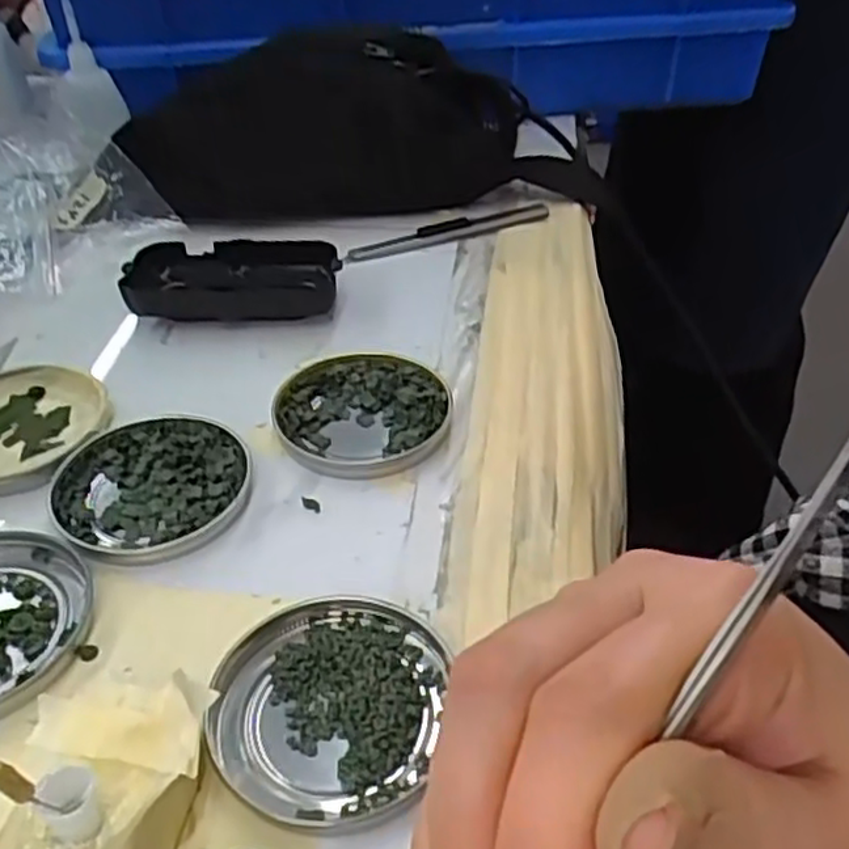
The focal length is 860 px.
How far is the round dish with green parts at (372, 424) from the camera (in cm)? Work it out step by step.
Edges: (270, 415), (452, 415)
Actual size ≈ 8.2 cm
Size in pixels = 452 - 270 = 182 px
Depth = focal length · actual size / size in pixels = 860 · 8.2 / 182 = 38.7 cm
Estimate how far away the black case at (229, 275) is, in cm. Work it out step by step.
Edges: (119, 280), (336, 280)
Actual size ≈ 11.6 cm
Size in pixels = 336 - 119 = 217 px
Depth = focal length · actual size / size in pixels = 860 · 11.6 / 217 = 46.0 cm
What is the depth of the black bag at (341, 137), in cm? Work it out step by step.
Edges: (114, 134), (519, 116)
Actual size ≈ 25.2 cm
Size in pixels = √((519 - 114)² + (134 - 116)²) = 405 px
Depth = focal length · actual size / size in pixels = 860 · 25.2 / 405 = 53.5 cm
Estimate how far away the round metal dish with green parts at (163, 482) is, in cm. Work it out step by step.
Edges: (49, 492), (250, 492)
Actual size ≈ 8.3 cm
Size in pixels = 250 - 49 = 201 px
Depth = focal length · actual size / size in pixels = 860 · 8.3 / 201 = 35.5 cm
